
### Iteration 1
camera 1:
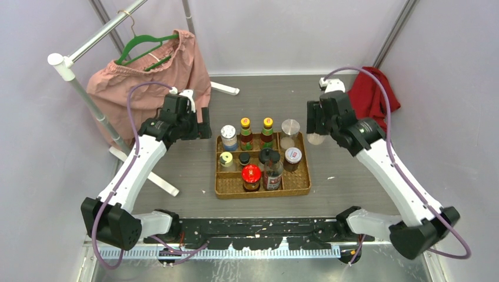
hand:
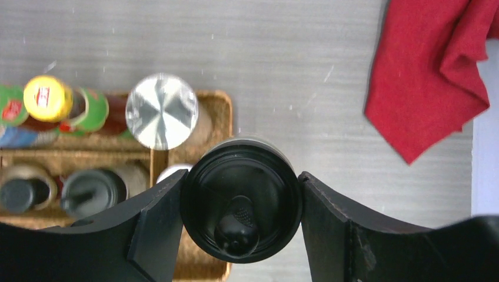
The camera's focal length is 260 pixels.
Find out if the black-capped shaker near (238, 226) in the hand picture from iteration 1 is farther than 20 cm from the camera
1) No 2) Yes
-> 1)
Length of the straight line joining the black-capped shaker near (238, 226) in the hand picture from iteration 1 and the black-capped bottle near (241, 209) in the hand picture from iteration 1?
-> 0.9 cm

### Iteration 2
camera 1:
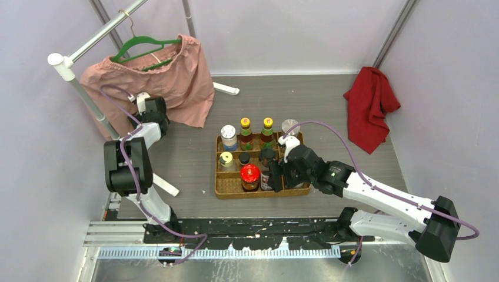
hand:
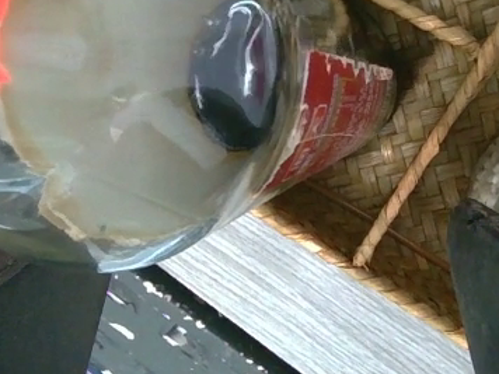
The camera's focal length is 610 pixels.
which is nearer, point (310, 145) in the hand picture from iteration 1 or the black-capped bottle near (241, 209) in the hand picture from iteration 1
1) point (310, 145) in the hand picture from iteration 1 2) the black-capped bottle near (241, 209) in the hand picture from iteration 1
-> 2)
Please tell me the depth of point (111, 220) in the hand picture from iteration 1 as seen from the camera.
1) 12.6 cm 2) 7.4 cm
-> 2)
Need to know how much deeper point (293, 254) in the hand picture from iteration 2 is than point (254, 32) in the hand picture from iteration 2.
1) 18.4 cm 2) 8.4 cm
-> 1)
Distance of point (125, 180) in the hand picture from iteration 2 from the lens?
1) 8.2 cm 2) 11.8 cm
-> 1)
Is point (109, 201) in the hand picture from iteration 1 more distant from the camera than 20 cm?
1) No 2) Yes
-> 2)
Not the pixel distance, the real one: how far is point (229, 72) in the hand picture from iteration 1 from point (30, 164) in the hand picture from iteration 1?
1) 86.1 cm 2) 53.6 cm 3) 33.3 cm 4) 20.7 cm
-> 3)
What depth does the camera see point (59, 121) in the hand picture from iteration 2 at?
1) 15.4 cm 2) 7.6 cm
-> 2)
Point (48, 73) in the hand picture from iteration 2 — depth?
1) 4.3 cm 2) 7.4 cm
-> 2)
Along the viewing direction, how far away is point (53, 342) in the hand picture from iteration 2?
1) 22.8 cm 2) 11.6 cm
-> 2)
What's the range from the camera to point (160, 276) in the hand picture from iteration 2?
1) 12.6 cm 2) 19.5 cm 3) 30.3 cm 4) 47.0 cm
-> 3)
